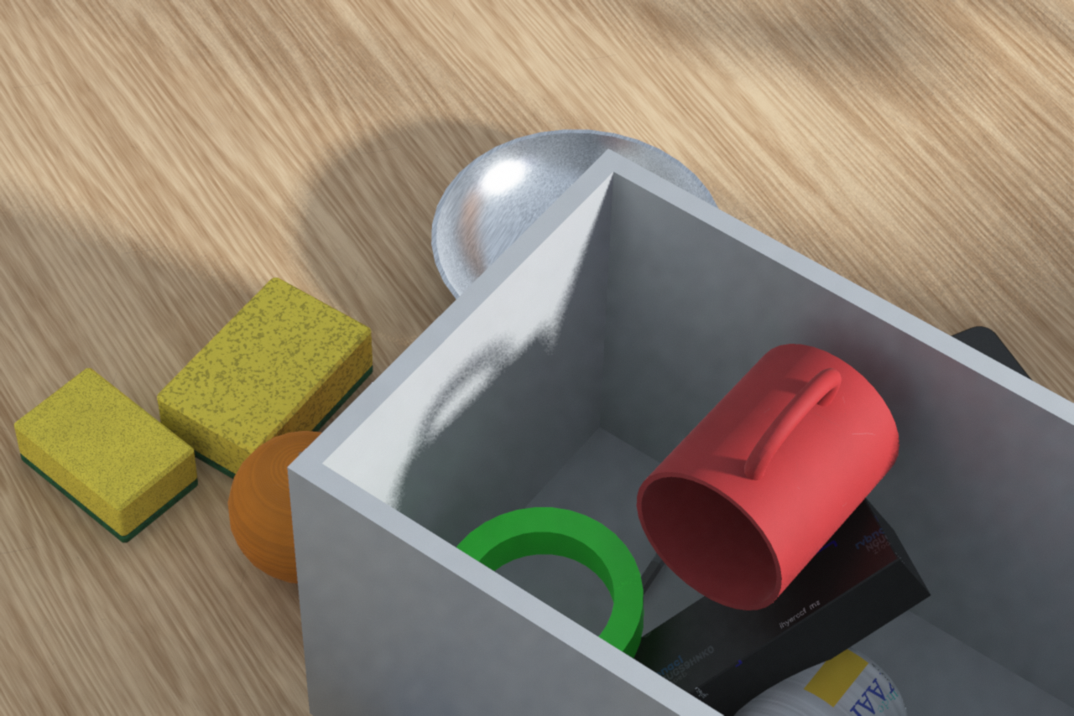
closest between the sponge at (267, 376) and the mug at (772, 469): the mug
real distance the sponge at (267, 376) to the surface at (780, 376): 1 foot
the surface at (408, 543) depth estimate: 4 feet
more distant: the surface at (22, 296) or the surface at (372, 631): the surface at (22, 296)
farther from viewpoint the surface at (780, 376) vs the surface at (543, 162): the surface at (543, 162)
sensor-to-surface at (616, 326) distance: 5 feet
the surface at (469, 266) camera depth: 5 feet
